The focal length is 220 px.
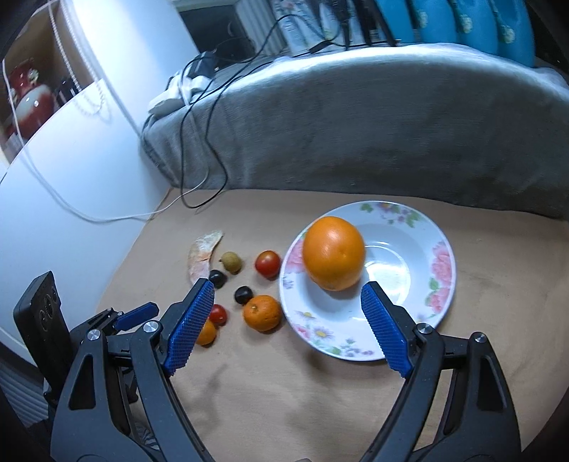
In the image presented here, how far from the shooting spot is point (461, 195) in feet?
0.704

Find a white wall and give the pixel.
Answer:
[71,160]

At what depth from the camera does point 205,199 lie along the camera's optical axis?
444 millimetres

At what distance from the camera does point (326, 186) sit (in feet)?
1.053

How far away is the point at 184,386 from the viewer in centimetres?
19.0

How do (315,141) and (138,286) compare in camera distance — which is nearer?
(315,141)

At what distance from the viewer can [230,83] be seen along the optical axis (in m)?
0.272

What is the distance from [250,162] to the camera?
1.136ft

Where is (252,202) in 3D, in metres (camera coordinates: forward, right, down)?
(0.377, -0.058, -0.037)

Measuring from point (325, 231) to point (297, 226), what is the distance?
10.4 centimetres

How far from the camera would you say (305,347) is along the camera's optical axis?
19.3 centimetres

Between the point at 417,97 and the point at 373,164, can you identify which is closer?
the point at 417,97

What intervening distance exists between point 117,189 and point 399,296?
22.33 inches

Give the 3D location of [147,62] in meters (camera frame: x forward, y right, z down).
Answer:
(0.363, -0.359, -0.421)

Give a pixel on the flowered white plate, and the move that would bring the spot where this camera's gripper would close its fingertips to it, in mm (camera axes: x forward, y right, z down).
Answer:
(419, 248), offset (69, 138, -11)

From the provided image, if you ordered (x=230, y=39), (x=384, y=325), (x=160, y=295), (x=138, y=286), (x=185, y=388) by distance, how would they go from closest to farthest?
1. (x=384, y=325)
2. (x=185, y=388)
3. (x=160, y=295)
4. (x=138, y=286)
5. (x=230, y=39)

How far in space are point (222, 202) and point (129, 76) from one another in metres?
0.417

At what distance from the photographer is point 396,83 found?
16.0 centimetres

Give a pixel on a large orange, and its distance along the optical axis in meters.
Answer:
[333,253], 0.188 meters

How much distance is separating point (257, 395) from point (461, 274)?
243mm
